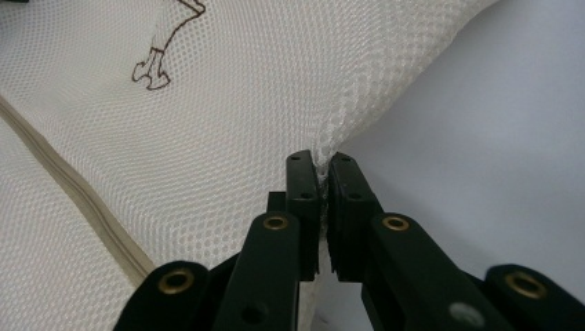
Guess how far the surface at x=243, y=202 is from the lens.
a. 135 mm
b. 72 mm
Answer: a.
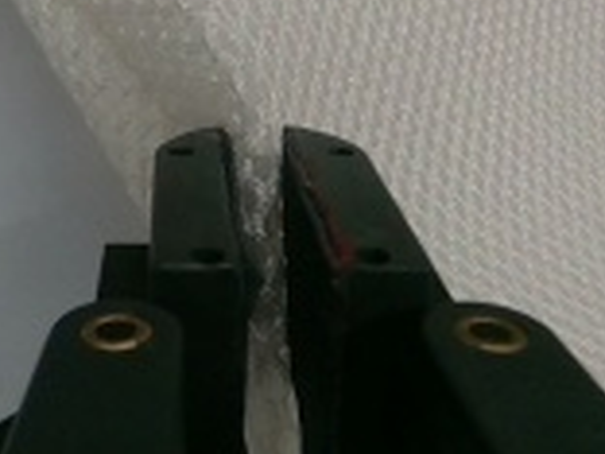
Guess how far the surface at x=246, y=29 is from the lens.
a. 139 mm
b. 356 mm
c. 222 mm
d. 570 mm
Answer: a.
